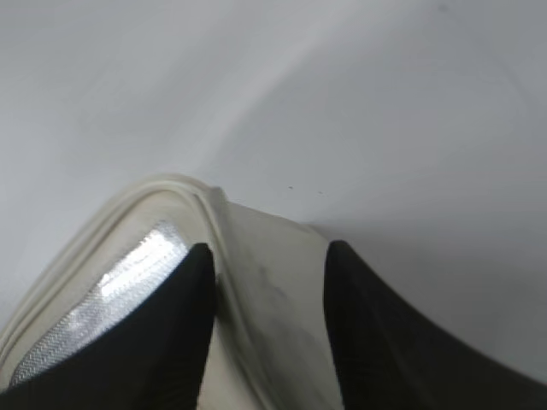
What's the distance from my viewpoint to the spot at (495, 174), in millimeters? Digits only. 214
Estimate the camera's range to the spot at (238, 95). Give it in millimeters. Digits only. 299
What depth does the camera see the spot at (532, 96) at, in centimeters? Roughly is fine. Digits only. 21
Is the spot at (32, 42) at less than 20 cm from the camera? no
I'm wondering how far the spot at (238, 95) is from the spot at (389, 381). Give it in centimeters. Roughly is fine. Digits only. 26
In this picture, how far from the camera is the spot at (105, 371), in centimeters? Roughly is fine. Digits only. 6
